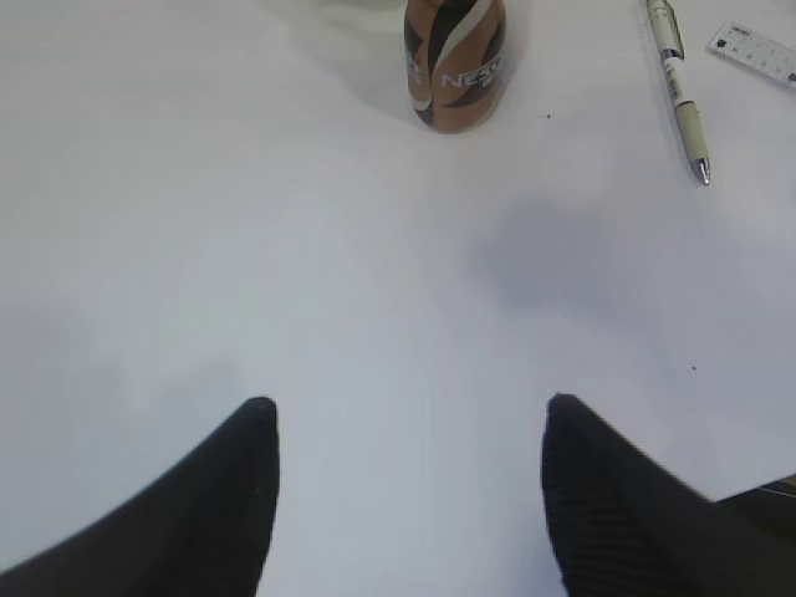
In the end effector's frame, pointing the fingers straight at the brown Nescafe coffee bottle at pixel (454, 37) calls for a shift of 2.4 cm to the right and 7.5 cm up.
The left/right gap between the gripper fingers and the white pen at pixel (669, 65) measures 17.1 cm to the right.
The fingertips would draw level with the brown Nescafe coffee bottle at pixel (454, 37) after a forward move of 22.9 cm.
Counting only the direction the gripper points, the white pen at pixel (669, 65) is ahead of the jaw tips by 32.2 cm.
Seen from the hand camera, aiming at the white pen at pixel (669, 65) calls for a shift up.
